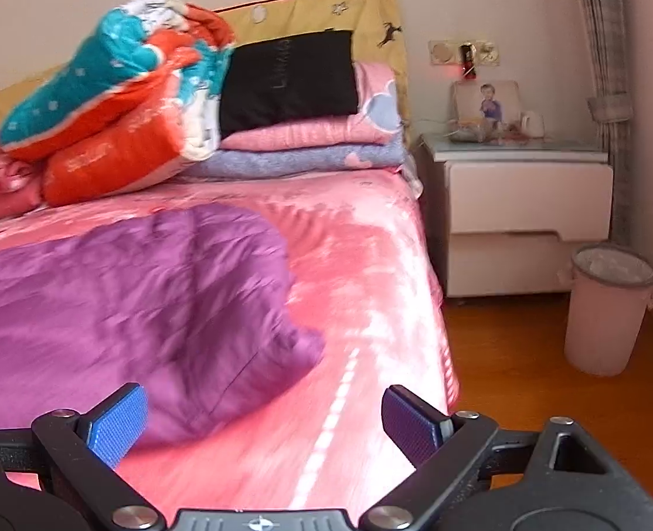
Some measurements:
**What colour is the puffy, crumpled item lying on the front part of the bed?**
Purple.

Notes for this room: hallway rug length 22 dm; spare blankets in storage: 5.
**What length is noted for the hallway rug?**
The hallway rug is noted as 22 dm long.

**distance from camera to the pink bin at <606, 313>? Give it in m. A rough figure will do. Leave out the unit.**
0.81

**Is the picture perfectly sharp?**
No, it's slightly blurry.

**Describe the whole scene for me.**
A bedroom is seen from behind a black two-fingered gripper, with a bed holding a crumpled, puffy item and a pile of bedding and pillows. Beside the bed are a bedside cabinet with a few items on top, a waste bin and a curtain. The floor looks like wood.

